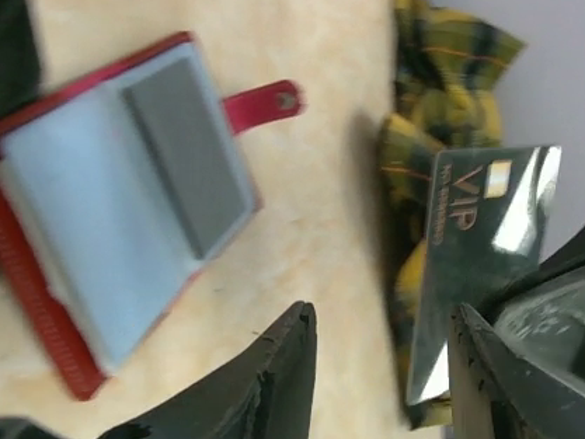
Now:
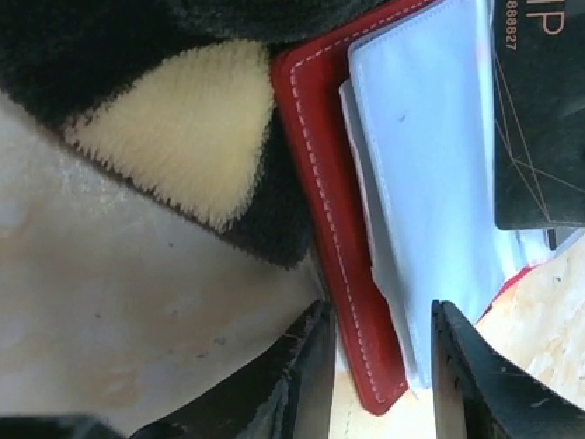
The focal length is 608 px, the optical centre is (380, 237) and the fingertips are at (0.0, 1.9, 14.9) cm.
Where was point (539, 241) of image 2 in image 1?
[190, 255]
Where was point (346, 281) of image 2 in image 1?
[35, 298]
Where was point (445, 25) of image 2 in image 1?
[75, 117]
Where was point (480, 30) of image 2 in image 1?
[104, 117]
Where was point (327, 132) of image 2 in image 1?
out of view
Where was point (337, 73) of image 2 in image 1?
out of view
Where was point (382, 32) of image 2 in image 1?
[25, 127]
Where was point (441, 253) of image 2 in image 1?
[106, 269]
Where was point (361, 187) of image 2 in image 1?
[30, 231]
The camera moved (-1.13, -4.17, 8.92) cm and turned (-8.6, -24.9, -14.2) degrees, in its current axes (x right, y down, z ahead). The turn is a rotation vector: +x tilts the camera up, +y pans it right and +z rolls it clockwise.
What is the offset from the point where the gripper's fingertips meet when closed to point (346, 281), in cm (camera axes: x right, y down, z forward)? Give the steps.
Match in image 1: (35, 298)
Lens distortion: small
Without the rotation = (35, 298) rotated by (8.6, 24.9, 14.2) degrees = (335, 159)
Shift in y = 159 - 281 = -122 px
Pixels from centre = 159 - 237 = -78 px
Depth = (focal length · move down - pixels from centre · move ahead) / shift = (608 · (-4.17) - (-78) · 8.92) / (-122) = (-2535.36 - (-695.76)) / (-122) = -1839.6 / (-122) = 15.1 cm
Right of the camera = (x - centre x) · depth / focal length = (346 - 380) · 15.1 / 608 = -0.8 cm
Down from the camera = (y - centre y) · depth / focal length = (281 - 237) · 15.1 / 608 = 1.1 cm
Offset = (right, down, depth) - fingertips = (-0.8, 1.1, 15.1) - (0.0, 1.9, 14.9) = (-0.8, -0.8, 0.2) cm
Between the fingers? maybe
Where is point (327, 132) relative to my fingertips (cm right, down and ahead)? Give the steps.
Match in image 1: out of view, so can't triangulate
Depth ≈ 13.2 cm
Right of the camera = (x - centre x) · depth / focal length = (327 - 380) · 13.2 / 608 = -1.2 cm
Down from the camera = (y - centre y) · depth / focal length = (132 - 237) · 13.2 / 608 = -2.3 cm
Offset = (right, down, depth) - fingertips = (-1.2, -2.3, 13.2) - (0.0, 1.9, 14.9) = (-1.2, -4.2, -1.7) cm
Between the fingers? no
